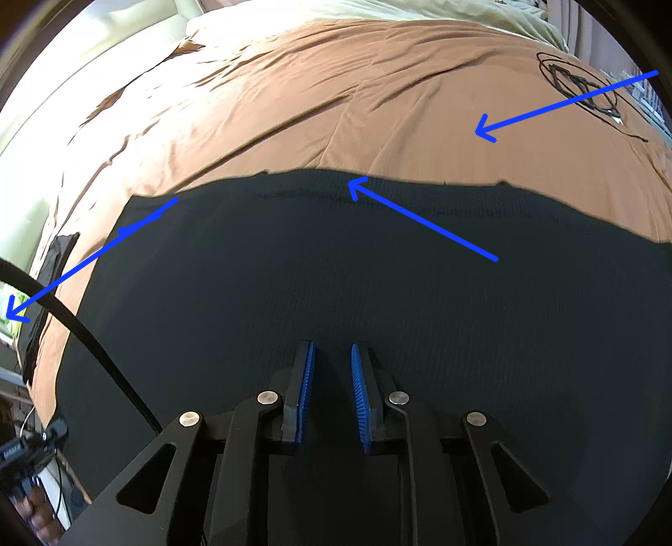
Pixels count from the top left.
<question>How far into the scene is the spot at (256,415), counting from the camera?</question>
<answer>0.071 meters</answer>
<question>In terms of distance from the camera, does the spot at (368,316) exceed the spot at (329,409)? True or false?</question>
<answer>True</answer>
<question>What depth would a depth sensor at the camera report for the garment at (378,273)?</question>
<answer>0.152 meters</answer>
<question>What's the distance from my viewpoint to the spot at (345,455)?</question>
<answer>0.105 meters</answer>
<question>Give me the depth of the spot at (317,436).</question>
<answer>0.111 meters</answer>
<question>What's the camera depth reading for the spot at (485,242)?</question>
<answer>0.145 meters</answer>
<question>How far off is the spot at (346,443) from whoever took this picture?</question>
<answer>0.106 meters</answer>
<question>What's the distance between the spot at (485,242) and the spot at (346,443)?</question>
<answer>0.142 meters</answer>
